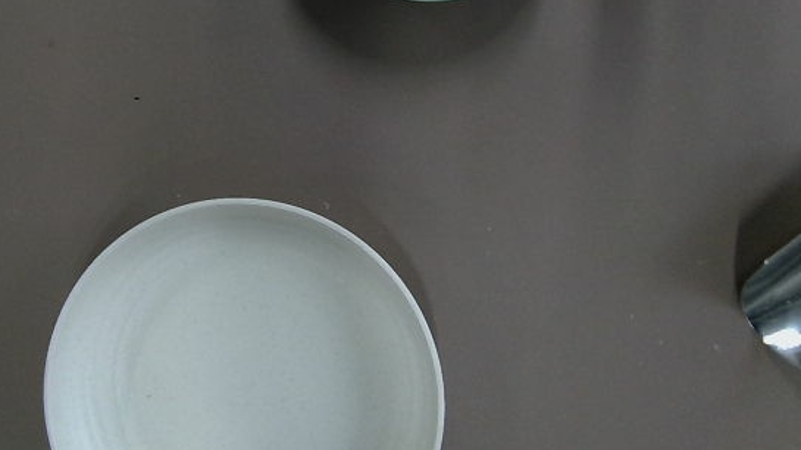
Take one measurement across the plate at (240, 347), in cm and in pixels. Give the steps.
Physical span ≈ 19.0 cm
Edges: (50, 344), (434, 344)
Apparent span = 434 - 50 = 384 px
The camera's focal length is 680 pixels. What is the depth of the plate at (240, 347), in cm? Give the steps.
Distance from the camera = focal length * physical span / apparent span = 680 * 19.0 / 384 = 33.6 cm
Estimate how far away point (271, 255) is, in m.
0.35
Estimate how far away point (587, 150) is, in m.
0.35
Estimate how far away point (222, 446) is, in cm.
35.5
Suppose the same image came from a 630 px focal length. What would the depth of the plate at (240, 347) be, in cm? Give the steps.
Distance from the camera = focal length * physical span / apparent span = 630 * 19.0 / 384 = 31.2 cm
